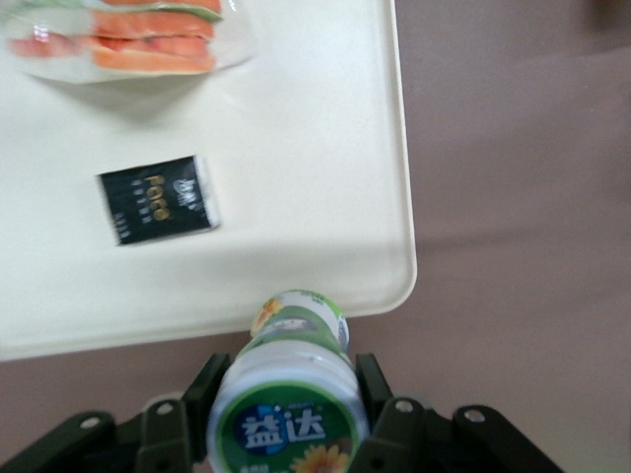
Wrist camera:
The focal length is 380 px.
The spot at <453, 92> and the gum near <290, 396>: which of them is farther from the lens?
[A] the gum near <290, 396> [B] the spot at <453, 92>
[B] the spot at <453, 92>
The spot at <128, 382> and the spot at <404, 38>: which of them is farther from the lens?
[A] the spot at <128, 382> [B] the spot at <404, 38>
[A] the spot at <128, 382>
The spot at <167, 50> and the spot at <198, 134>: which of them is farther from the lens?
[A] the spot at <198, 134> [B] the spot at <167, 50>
[A] the spot at <198, 134>
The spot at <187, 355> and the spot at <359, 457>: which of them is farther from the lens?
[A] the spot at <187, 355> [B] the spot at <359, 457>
[A] the spot at <187, 355>
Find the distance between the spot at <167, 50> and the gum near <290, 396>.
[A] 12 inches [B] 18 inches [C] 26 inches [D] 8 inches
[D] 8 inches
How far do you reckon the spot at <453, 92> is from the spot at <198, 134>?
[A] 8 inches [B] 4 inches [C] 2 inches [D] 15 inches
[A] 8 inches
